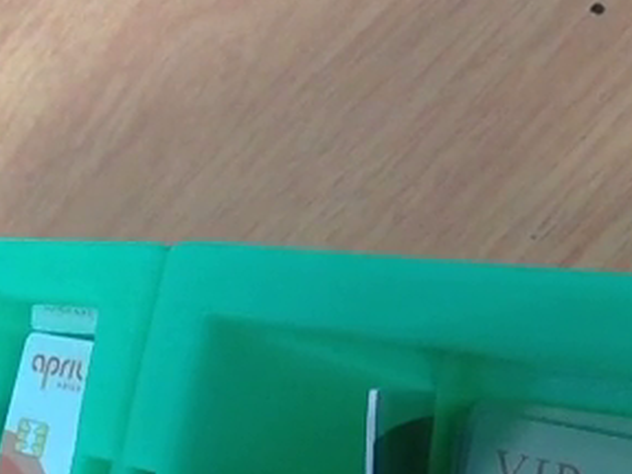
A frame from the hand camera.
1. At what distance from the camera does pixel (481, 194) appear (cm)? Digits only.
19
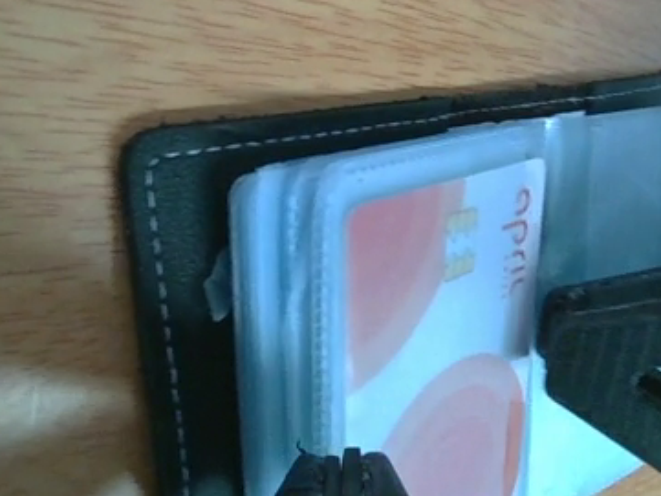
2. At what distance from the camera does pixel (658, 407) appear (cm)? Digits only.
13
